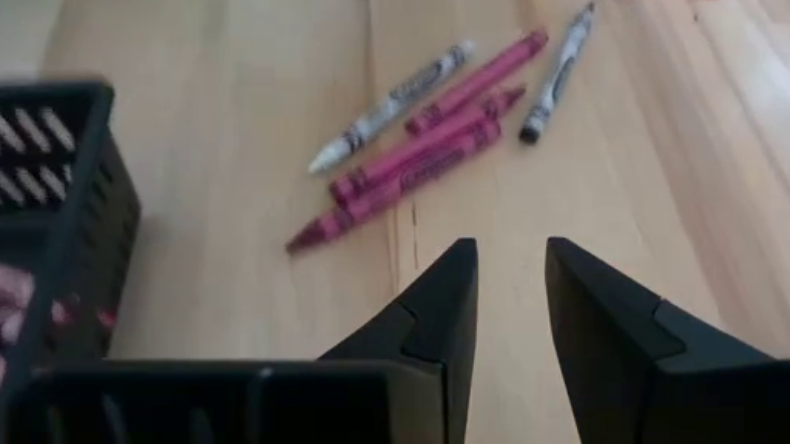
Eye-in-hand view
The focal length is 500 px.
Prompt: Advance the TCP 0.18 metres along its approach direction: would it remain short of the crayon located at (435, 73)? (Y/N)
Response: N

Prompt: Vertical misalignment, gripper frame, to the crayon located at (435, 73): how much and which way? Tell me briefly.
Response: 0.02 metres up in the wrist view.

